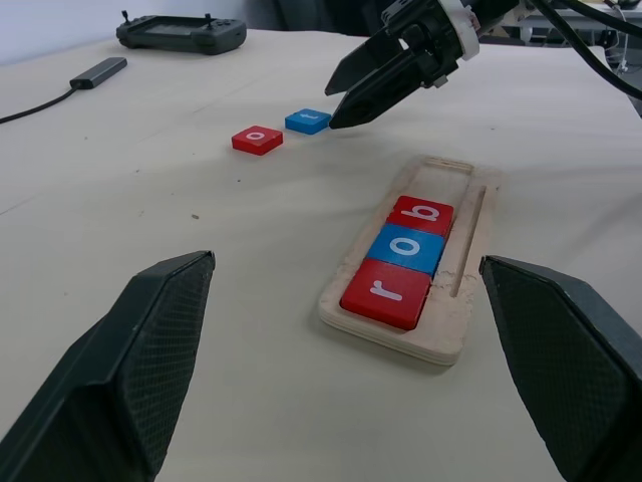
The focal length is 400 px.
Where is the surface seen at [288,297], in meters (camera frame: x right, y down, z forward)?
(-0.016, 0.024, 0.178)

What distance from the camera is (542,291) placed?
7.5 centimetres

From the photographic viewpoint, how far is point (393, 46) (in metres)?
0.292

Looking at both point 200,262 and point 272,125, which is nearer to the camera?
point 200,262

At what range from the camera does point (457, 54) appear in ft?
0.829

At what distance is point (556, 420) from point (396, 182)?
19.4cm

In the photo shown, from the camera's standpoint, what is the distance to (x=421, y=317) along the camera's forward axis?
6.19 inches

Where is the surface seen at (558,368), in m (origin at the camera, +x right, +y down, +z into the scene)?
(0.042, 0.022, 0.070)

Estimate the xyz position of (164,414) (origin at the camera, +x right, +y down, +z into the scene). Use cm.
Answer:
(-2.8, 3.0, 7.0)

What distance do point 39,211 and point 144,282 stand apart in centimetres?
22.5

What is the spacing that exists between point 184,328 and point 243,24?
25.07 inches

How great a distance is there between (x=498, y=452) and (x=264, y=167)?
22.9 centimetres

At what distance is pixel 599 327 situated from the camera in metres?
0.063

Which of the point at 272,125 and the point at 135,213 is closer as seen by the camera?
the point at 135,213

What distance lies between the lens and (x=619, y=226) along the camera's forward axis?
0.220m

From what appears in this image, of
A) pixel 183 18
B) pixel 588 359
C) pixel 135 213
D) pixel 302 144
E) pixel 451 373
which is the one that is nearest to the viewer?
pixel 588 359

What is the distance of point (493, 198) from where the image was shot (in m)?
0.232

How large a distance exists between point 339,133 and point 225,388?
24.2 centimetres

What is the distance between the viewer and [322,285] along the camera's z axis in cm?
18.5

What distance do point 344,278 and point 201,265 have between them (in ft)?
0.304

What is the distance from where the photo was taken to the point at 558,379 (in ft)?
0.231

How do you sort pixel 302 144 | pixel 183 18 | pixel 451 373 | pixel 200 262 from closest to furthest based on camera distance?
pixel 200 262 → pixel 451 373 → pixel 302 144 → pixel 183 18
